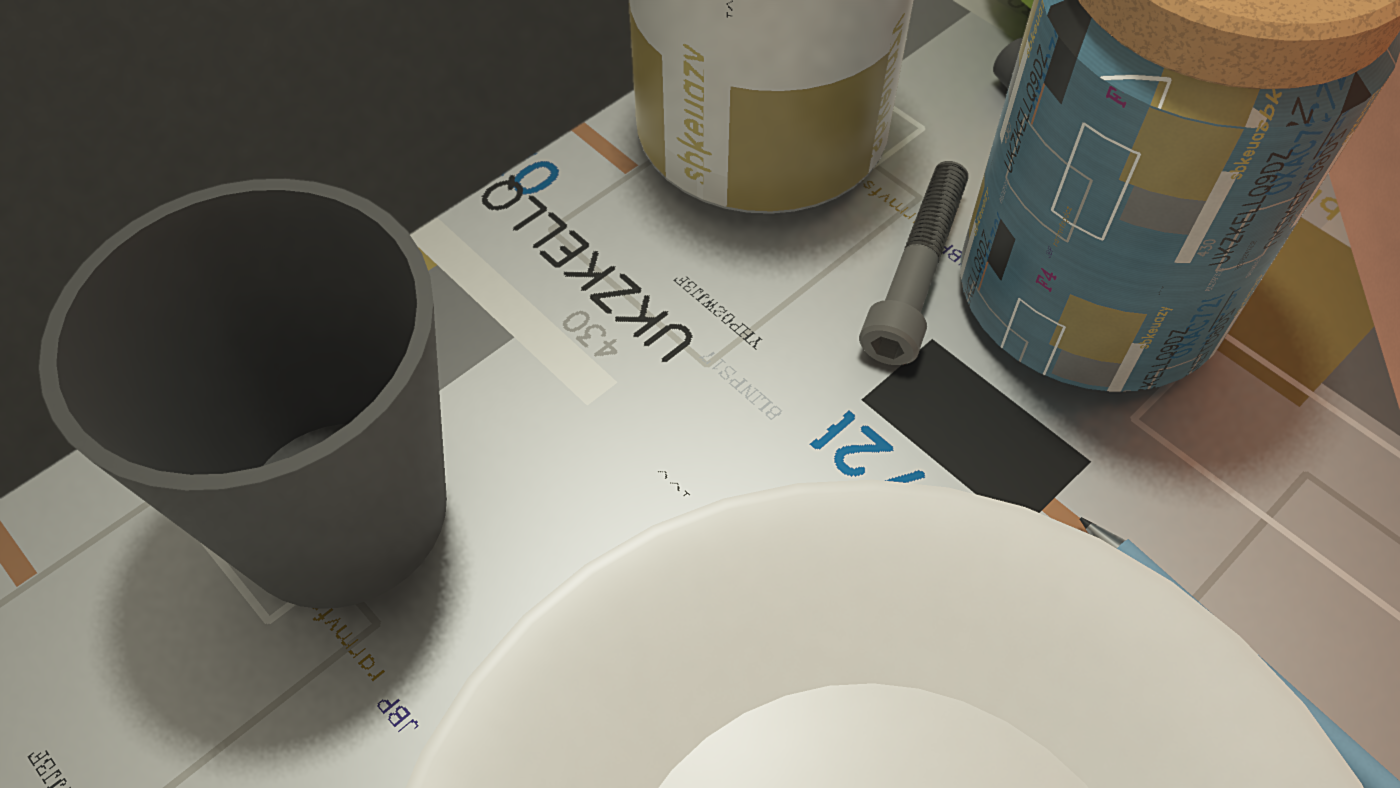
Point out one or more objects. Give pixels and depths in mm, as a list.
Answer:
- bolt [915, 272]: 310 mm

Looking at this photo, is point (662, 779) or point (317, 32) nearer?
point (662, 779)

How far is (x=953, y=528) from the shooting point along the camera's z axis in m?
0.265

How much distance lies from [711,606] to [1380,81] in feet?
0.551

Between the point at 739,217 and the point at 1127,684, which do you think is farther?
the point at 739,217

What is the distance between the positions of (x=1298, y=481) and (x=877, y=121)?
139 millimetres

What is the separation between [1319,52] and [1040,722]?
0.141 metres

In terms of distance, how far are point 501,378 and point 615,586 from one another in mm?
75

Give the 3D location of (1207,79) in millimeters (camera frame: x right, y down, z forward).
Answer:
(93, -57, 219)

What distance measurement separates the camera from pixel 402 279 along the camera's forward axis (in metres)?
0.240

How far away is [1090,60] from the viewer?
9.11 inches

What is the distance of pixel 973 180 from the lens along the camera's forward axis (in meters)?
0.344

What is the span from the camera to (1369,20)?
0.690 ft

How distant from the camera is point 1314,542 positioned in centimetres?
28.2

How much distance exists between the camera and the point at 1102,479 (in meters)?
0.291

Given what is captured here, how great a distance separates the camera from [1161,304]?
0.268 meters

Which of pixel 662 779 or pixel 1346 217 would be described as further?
pixel 1346 217

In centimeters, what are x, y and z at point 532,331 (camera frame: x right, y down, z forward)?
(-4.4, -1.6, 31.5)
